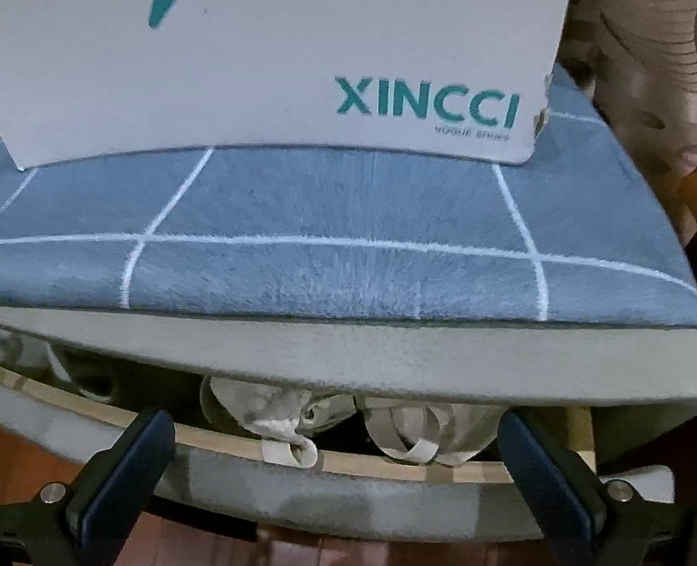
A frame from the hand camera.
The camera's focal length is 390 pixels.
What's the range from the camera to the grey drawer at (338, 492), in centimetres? 10 cm
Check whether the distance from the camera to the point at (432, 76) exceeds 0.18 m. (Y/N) N
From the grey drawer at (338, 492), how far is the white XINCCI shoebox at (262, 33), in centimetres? 14 cm
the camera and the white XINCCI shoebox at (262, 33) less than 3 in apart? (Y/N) N
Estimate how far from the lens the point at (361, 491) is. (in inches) 4 in
